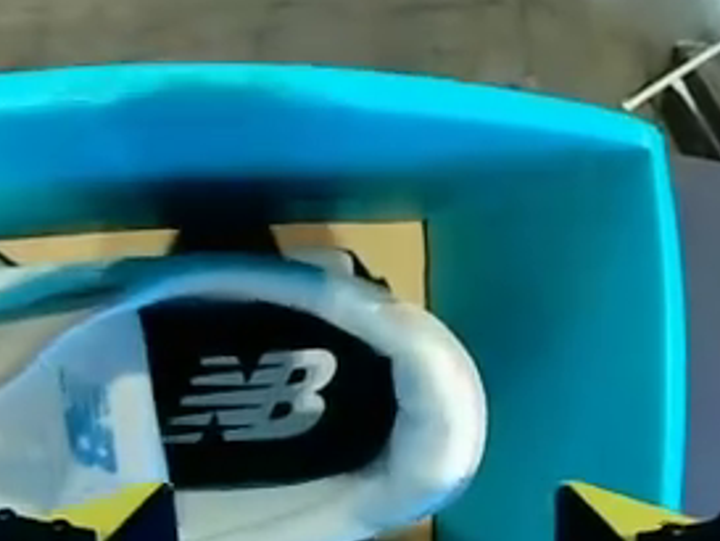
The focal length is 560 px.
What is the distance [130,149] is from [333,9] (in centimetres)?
110.4

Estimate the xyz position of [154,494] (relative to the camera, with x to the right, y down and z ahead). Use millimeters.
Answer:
(-41, 44, 97)

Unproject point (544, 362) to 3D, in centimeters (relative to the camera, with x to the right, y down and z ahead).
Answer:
(5.8, 2.9, 16.7)

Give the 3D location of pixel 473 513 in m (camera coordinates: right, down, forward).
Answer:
(0.047, 0.100, 0.210)

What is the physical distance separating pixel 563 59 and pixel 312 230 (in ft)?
4.216

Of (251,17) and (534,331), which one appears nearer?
(534,331)

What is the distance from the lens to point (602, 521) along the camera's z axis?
3.40 inches

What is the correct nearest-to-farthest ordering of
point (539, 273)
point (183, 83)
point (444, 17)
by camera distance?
1. point (183, 83)
2. point (539, 273)
3. point (444, 17)

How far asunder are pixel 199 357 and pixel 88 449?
0.054 m

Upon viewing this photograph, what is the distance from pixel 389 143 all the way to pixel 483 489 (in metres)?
0.146

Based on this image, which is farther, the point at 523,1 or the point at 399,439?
the point at 523,1

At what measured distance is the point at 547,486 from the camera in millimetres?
165

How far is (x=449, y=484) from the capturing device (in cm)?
11.4

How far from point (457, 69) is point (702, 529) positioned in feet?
3.964

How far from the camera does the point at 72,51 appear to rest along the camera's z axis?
0.905 m

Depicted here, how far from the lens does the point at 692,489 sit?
0.313m

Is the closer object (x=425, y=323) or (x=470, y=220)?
(x=425, y=323)

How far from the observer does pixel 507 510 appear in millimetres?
186

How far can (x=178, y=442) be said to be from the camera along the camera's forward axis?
0.550 ft

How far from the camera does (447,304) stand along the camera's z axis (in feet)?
0.760

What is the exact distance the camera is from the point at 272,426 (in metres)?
0.176

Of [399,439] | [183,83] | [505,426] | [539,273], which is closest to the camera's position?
[183,83]

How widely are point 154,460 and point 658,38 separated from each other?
5.854 ft
